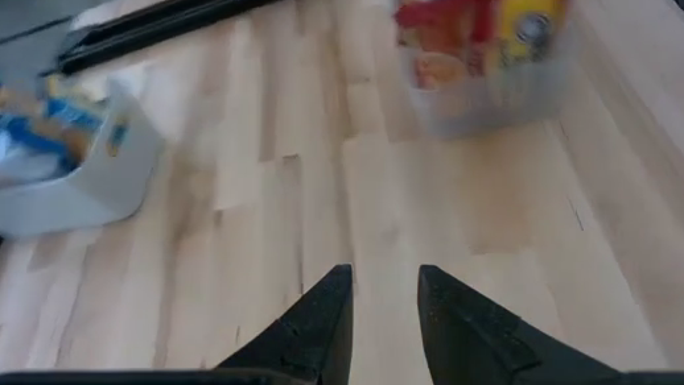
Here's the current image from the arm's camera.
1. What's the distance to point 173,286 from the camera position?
Estimated at 37.5 cm.
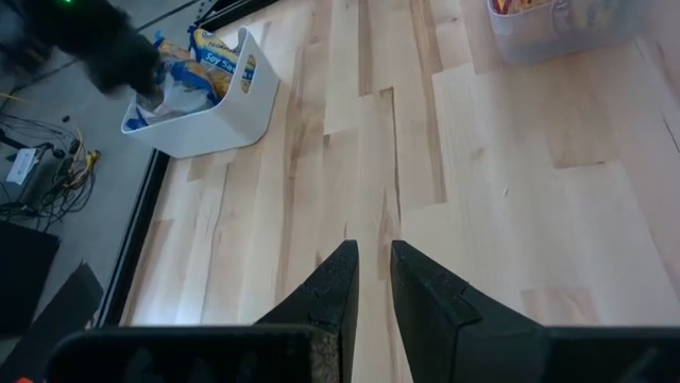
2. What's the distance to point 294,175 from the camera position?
Estimated at 40.0 cm.
